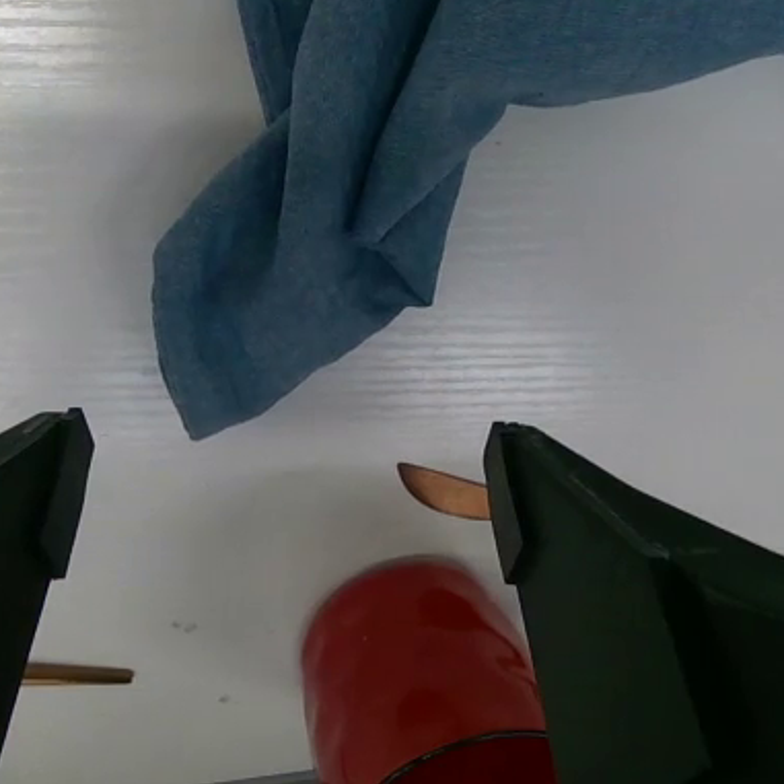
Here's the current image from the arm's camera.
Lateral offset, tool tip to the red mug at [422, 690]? The sideways correction needed to align the end effector with the red mug at [422, 690] is 3.9 centimetres right.
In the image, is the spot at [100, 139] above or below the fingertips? In the image, the spot at [100, 139] is above the fingertips.
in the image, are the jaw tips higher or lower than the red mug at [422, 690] The jaw tips are higher in the image.
